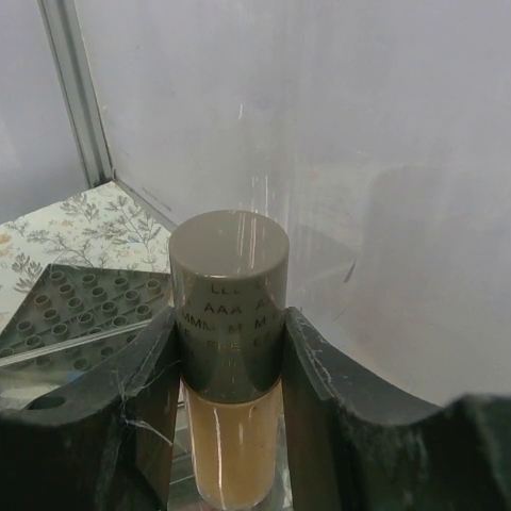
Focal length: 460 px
from the fingertips, is the taupe cap at pixel (x=230, y=244) under 6.1 centimetres away
[A] No
[B] Yes
B
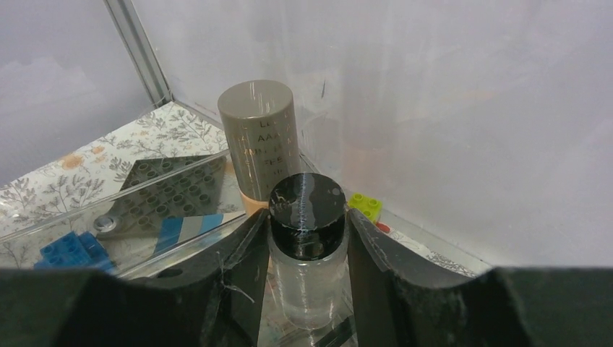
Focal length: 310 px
from the fingertips, is the taupe cap at pixel (x=256, y=103) under 7 centimetres away
[A] Yes
[B] No
A
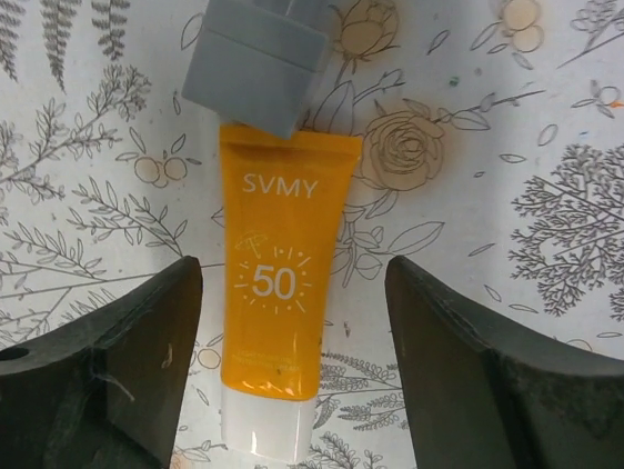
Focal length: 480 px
from the fingertips, is the orange sunscreen tube at pixel (x=285, y=175) under 5 centimetres away
[A] Yes
[B] No
A
